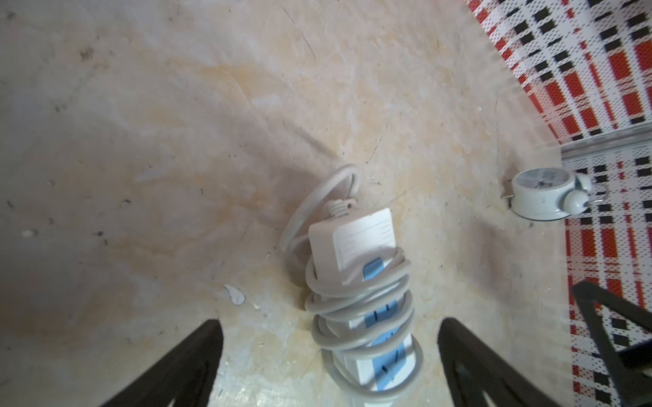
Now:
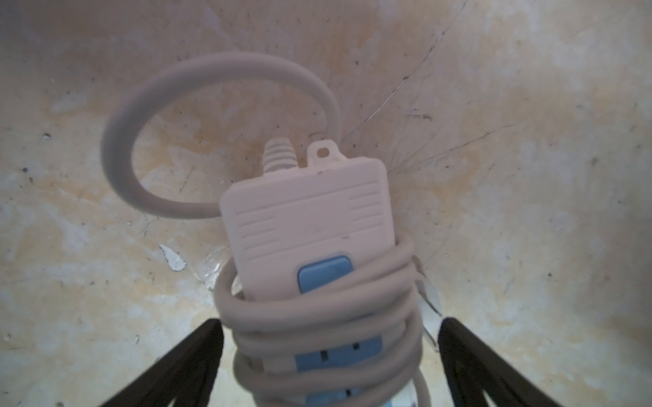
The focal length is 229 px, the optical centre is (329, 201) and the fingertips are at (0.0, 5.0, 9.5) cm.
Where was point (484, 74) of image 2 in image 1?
[399, 161]
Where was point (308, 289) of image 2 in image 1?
[367, 277]
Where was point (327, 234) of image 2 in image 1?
[374, 247]
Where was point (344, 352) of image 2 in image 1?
[383, 312]
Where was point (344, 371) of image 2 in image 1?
[387, 323]
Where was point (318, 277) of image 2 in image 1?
[371, 270]
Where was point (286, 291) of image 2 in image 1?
[359, 280]
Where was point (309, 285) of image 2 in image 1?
[368, 275]
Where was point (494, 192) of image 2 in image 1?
[412, 223]
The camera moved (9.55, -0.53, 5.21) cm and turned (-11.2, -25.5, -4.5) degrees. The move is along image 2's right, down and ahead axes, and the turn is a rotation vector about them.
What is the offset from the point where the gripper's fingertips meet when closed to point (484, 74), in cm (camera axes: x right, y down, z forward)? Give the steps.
Same point in image 1: (399, 161)
Lens distortion: small
Corrected for the turn = (399, 161) rotated by (11.2, 25.5, 4.5) degrees = (557, 104)
Parallax in x = 557 − 484 = 73 px
Pixels from centre = 557 − 329 = 228 px
Depth = (focal length × move right − pixels from centre × move ahead) ÷ parallax = (229 × 9.55 − 228 × 5.21) ÷ 73 = (2186.95 − 1187.88) ÷ 73 = 999.07 ÷ 73 = 13.7 cm
Right of the camera ≈ 9.3 cm
Down from the camera ≈ -7.1 cm
From the fingertips = (right, down, depth) − fingertips = (9.3, -7.1, 13.7) − (0.0, 5.0, 9.5) = (9.3, -12.1, 4.2) cm
Between the fingers? no
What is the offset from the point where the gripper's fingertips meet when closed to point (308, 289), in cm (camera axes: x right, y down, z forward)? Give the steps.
Same point in image 1: (367, 277)
Lens distortion: small
Corrected for the turn = (367, 277) rotated by (11.2, 25.5, 4.5) degrees = (478, 246)
Parallax in x = 478 − 308 = 170 px
Pixels from centre = 478 − 329 = 149 px
Depth = (focal length × move right − pixels from centre × move ahead) ÷ parallax = (229 × 9.55 − 149 × 5.21) ÷ 170 = (2186.95 − 776.29) ÷ 170 = 1410.66 ÷ 170 = 8.3 cm
Right of the camera ≈ -0.8 cm
Down from the camera ≈ 3.0 cm
From the fingertips = (right, down, depth) − fingertips = (-0.8, 3.0, 8.3) − (0.0, 5.0, 9.5) = (-0.8, -2.0, -1.2) cm
Between the fingers? no
